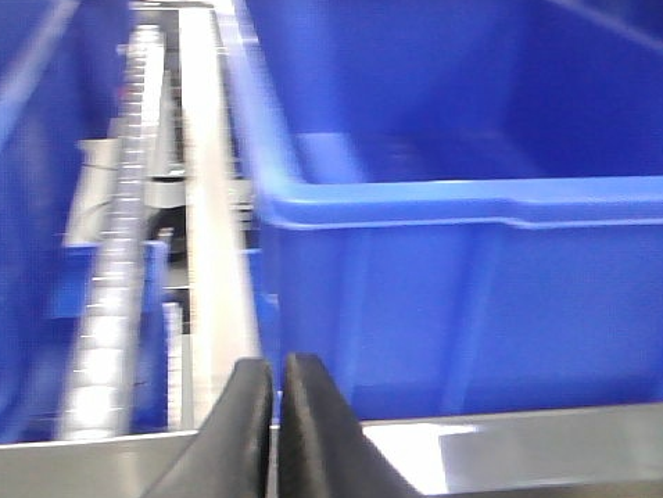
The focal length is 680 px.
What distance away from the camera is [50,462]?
37.8 centimetres

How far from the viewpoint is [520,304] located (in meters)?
0.40

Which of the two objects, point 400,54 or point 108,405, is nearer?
point 108,405

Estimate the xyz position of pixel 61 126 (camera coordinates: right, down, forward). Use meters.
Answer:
(-0.231, -0.105, 0.573)

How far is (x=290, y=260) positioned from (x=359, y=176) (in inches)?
14.29

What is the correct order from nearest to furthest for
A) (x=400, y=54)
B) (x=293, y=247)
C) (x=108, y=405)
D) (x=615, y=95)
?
(x=293, y=247), (x=108, y=405), (x=615, y=95), (x=400, y=54)

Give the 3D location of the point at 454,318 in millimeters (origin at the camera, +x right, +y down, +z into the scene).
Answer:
(69, 39, 396)

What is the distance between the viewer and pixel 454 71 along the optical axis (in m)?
0.79

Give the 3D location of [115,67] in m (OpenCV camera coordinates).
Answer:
(-0.230, -0.194, 0.714)

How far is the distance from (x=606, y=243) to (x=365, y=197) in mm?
136

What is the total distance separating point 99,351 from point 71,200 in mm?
187

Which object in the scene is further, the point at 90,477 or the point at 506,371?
the point at 506,371

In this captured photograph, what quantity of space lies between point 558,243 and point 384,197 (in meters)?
0.10

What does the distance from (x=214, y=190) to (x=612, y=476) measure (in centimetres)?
33.2

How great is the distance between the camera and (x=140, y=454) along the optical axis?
380 millimetres

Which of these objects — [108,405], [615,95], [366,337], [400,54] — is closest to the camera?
[366,337]

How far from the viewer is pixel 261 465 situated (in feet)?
0.30

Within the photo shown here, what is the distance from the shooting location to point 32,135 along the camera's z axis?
0.45 metres

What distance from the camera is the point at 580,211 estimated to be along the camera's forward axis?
0.35m

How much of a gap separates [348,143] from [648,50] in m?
0.31

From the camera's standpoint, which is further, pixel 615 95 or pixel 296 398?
pixel 615 95

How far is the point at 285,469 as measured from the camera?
0.11m

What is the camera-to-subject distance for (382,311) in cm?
38.6
